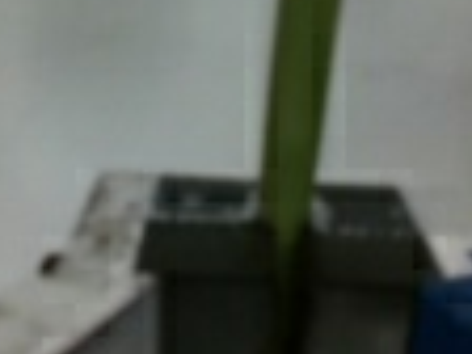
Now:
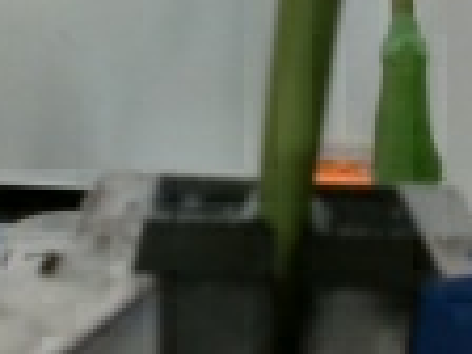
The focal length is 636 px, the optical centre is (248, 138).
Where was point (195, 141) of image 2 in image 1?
out of view
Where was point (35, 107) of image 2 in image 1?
out of view
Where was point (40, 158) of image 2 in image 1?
out of view
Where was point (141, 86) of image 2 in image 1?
out of view
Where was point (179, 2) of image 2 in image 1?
out of view
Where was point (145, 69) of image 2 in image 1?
out of view
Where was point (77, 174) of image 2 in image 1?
out of view
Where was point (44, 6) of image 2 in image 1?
out of view
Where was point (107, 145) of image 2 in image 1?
out of view
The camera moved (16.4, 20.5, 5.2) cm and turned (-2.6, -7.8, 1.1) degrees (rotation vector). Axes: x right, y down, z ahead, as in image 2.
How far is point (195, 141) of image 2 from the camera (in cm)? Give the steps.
In image 1: out of view, so can't triangulate
Estimated depth ≈ 32.8 cm
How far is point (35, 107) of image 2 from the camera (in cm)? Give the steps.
In image 1: out of view, so can't triangulate
Estimated depth ≈ 32.0 cm
